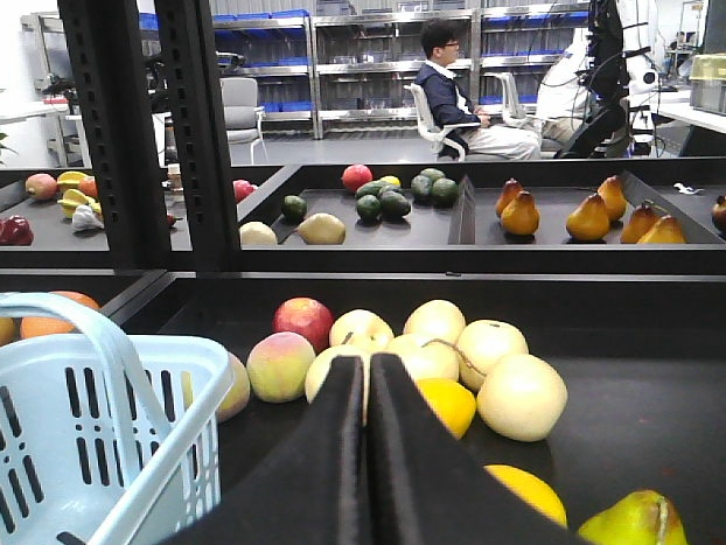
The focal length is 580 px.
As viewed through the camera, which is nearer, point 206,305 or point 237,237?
point 206,305

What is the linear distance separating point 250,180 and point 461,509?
1602mm

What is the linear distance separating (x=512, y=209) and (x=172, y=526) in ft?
2.958

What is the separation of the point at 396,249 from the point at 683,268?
1.375 feet

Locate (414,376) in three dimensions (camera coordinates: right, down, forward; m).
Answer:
(0.052, 0.105, 0.586)

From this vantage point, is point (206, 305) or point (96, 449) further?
point (206, 305)

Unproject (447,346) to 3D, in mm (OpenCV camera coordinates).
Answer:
(91, 79, 622)

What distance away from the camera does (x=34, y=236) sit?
1295 millimetres

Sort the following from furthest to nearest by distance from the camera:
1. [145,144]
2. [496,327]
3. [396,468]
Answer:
[145,144] → [496,327] → [396,468]

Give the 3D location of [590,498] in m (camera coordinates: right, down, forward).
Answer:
(0.190, 0.189, 0.494)

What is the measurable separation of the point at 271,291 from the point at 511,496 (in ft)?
2.506

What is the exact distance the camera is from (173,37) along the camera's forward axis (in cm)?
74.4

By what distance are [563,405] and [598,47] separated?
2.080 metres

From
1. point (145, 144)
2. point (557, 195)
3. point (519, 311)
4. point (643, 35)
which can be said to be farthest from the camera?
point (643, 35)

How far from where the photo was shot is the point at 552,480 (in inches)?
20.31

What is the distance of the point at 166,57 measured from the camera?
0.763 meters

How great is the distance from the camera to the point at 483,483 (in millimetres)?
74

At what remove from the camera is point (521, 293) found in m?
0.776

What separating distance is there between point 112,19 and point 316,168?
0.822 m

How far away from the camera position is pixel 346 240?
1162mm

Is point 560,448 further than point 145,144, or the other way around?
point 145,144

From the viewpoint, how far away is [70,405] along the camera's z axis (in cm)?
48.5

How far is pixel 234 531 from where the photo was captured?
2.40 inches
